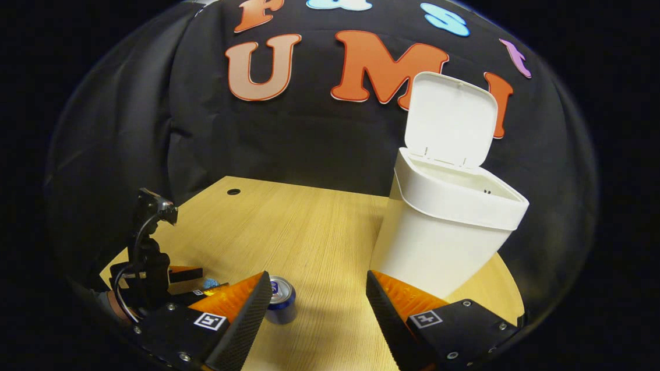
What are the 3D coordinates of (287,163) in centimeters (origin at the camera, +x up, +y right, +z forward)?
(9.6, -16.0, 68.7)

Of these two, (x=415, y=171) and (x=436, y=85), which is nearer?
(x=415, y=171)

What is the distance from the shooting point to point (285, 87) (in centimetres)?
52.0

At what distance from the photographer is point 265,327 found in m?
0.205

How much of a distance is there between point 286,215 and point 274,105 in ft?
1.382

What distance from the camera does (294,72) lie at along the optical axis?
0.487m

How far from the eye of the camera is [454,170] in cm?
30.9

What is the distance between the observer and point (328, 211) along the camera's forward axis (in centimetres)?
57.3

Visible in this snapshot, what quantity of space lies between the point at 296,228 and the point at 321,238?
7.6 cm

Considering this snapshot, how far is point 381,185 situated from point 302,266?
1.436 feet

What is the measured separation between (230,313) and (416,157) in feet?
1.206

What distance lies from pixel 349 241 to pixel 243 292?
1.256 ft

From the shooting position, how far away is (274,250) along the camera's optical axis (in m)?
0.387

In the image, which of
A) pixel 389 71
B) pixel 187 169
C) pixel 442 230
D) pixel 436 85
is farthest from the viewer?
pixel 187 169

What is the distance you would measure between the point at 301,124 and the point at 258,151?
0.721 feet

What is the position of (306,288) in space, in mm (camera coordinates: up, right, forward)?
(-222, -42, 304)

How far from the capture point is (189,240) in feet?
1.154

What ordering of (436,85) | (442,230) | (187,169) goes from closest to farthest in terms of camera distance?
(442,230) < (436,85) < (187,169)

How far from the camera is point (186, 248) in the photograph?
0.324m

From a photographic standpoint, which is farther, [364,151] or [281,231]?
[364,151]

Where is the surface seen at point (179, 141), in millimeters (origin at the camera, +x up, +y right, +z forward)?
(206, -568, 521)

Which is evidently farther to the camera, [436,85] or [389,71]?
[389,71]

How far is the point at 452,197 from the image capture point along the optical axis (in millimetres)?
172
